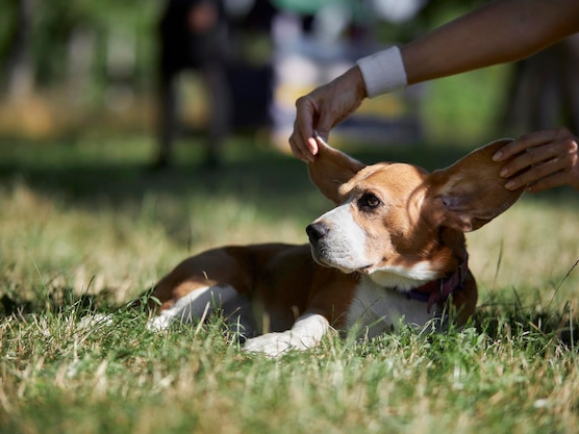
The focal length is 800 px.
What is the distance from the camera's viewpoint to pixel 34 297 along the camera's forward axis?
322 centimetres

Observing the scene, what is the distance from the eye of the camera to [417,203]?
285 cm

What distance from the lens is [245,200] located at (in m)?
6.33

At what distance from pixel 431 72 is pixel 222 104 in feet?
19.2

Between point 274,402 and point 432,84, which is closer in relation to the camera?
point 274,402

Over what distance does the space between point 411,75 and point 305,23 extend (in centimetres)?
1331

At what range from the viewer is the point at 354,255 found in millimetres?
2708

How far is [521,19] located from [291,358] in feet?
5.05

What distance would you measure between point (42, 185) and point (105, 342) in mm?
4672

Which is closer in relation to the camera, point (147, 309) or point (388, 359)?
point (388, 359)

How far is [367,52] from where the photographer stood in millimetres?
13771

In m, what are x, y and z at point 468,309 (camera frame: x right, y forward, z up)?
(0.65, 2.91, -0.34)

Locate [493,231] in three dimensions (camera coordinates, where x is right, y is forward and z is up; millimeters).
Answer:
(1362, 5341, -97)

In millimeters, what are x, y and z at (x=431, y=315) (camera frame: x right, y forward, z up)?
(511, 2873, -356)

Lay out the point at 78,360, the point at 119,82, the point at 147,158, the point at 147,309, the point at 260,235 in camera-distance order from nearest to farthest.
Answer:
1. the point at 78,360
2. the point at 147,309
3. the point at 260,235
4. the point at 147,158
5. the point at 119,82

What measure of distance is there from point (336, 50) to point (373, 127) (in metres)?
1.42

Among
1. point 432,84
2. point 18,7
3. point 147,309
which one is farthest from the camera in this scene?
point 432,84

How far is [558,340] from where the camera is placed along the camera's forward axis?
8.88ft

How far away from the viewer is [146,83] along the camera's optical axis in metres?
29.3

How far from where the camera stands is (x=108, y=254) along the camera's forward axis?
4332 mm

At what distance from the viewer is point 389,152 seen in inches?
413

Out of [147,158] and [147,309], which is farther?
[147,158]

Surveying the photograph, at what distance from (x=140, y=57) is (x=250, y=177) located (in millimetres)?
25329
